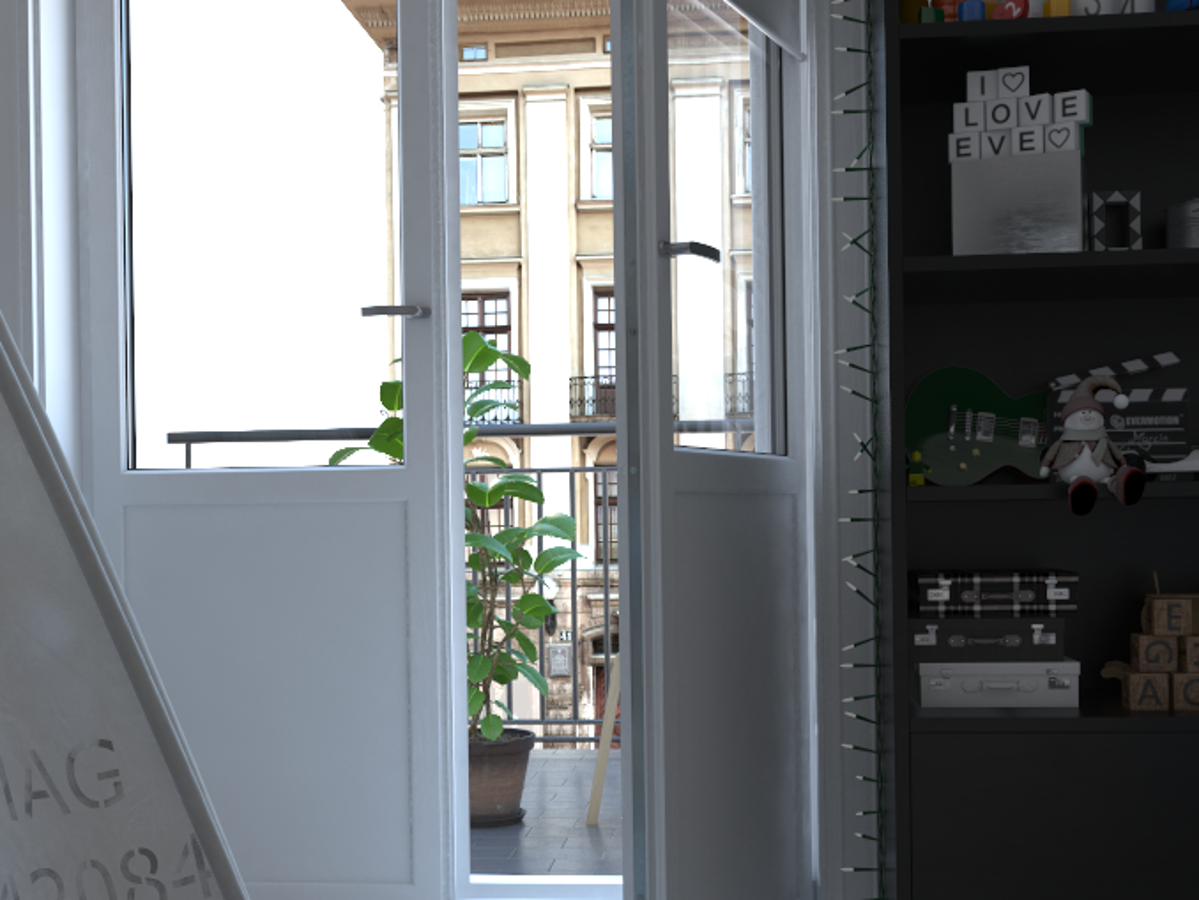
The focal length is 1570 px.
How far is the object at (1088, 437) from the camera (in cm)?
202.9
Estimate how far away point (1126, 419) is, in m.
2.260
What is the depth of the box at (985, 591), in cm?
222.9
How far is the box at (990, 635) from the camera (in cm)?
223.0
